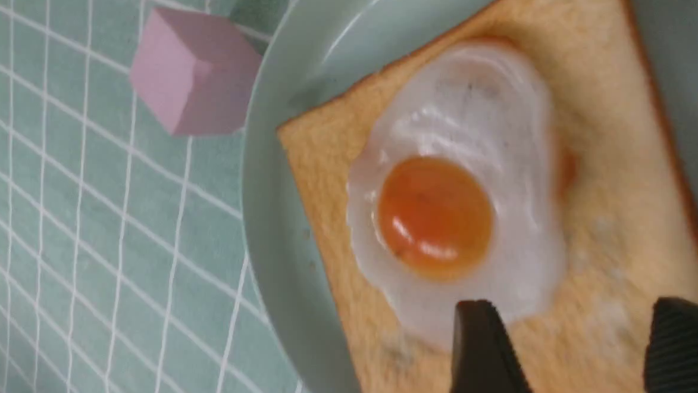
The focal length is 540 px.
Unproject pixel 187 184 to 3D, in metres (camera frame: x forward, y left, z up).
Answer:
(0.278, 0.083, 0.006)

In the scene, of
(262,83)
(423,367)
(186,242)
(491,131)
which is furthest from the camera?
(186,242)

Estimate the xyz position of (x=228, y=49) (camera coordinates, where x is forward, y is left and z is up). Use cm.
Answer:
(21.8, 4.8, 5.9)

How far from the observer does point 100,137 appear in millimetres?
324

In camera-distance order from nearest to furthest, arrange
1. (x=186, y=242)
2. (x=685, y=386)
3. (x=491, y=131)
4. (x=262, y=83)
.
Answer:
(x=685, y=386) < (x=491, y=131) < (x=262, y=83) < (x=186, y=242)

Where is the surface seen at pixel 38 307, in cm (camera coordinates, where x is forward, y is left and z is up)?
(41.6, 23.7, -8.5)

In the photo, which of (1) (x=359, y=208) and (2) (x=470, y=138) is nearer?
(2) (x=470, y=138)

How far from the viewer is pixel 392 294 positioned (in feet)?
0.544

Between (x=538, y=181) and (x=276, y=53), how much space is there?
110 millimetres

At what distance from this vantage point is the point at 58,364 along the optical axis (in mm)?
407

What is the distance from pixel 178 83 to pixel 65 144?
184mm

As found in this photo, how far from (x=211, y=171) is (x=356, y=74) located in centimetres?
10.3

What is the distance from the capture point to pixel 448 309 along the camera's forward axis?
154mm

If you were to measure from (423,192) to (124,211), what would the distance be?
229 mm

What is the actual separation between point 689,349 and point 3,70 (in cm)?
44.9

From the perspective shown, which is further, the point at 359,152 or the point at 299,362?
the point at 299,362

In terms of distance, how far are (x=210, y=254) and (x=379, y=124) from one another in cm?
14.8

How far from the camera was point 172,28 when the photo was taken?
0.207 metres

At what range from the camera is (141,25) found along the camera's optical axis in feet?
0.923

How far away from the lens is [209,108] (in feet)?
0.731

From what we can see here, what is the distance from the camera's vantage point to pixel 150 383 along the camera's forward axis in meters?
0.329

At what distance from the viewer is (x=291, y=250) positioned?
22.9cm

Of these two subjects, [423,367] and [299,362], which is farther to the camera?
[299,362]
